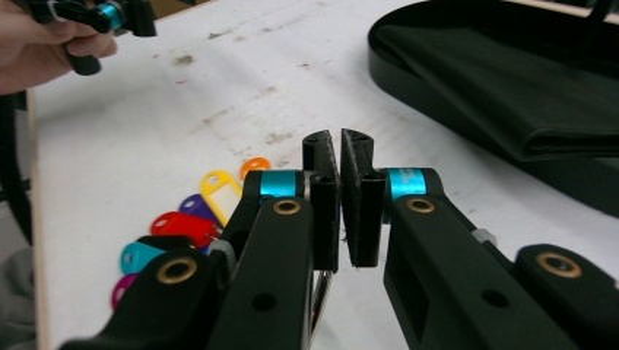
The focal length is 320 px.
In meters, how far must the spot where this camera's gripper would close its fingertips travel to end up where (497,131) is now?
0.101

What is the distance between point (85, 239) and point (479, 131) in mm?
270

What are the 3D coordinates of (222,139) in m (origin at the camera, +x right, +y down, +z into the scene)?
(-0.071, -0.029, 0.262)

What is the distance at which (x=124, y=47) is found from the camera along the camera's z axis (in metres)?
0.440

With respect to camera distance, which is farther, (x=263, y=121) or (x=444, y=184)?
(x=263, y=121)

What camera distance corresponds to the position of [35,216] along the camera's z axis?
0.763ft

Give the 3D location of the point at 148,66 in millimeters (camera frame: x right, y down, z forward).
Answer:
(-196, -132, 385)

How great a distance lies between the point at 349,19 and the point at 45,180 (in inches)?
14.26

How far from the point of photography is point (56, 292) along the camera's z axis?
18.4cm

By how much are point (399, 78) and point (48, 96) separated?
0.391 meters

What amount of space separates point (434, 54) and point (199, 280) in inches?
8.89

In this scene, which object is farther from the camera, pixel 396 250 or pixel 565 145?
pixel 565 145

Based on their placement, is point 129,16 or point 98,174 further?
point 98,174

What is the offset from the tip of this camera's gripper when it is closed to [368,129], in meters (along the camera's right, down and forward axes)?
(0.037, -0.042, 0.133)

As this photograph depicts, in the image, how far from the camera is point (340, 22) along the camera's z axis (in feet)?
1.296

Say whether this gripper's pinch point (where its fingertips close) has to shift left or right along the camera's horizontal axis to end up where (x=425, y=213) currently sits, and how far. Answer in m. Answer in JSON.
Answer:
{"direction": "right", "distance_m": 0.017}

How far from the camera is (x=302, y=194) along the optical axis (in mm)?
85

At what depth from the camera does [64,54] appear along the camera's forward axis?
273 millimetres

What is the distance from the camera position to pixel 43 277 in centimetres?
19.3

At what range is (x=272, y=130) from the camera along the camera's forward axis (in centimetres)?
26.1

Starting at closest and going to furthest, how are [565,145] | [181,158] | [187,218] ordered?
[565,145] < [187,218] < [181,158]

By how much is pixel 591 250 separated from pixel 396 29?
0.693ft

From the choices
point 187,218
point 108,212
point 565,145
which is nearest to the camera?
point 565,145

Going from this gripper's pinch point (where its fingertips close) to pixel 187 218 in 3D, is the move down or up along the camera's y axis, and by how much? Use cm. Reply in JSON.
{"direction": "down", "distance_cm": 2.0}

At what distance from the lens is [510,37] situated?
0.304m

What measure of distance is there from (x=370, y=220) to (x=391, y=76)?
7.90 inches

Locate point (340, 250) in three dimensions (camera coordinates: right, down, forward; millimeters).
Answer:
(18, 42, 178)
